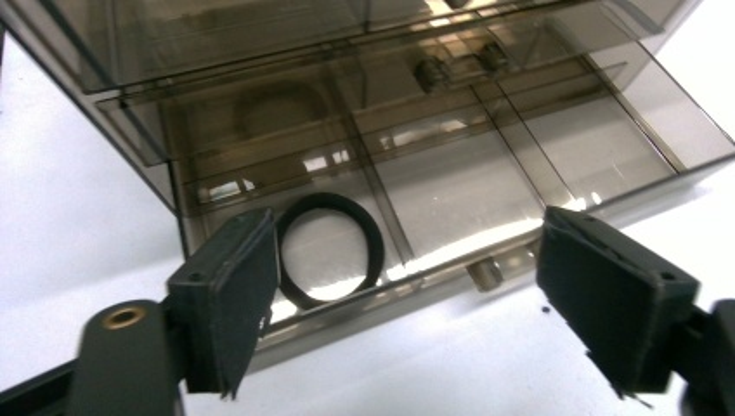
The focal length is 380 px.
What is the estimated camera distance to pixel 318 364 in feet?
0.450

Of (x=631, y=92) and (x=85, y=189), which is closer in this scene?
(x=85, y=189)

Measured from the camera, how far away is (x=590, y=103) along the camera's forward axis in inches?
7.89

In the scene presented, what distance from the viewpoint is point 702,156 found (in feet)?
0.556

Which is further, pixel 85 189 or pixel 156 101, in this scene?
pixel 85 189

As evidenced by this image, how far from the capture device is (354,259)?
6.11 inches

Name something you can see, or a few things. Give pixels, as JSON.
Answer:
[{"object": "black ring", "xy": [331, 248]}]

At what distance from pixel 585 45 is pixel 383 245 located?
0.393 feet

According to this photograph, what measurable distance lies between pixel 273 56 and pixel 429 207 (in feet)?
0.300

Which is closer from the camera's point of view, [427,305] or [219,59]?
[219,59]

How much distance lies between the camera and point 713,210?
0.175 meters

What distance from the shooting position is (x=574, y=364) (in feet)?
0.464

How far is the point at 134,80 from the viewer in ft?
0.329

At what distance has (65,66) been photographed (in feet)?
0.296

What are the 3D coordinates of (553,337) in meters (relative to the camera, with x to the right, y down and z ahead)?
(0.072, 0.050, 0.146)

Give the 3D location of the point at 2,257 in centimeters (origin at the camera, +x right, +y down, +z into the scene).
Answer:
(-14.6, 2.0, 14.9)

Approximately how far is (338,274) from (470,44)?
0.325ft

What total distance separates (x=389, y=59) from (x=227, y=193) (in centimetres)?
9.0
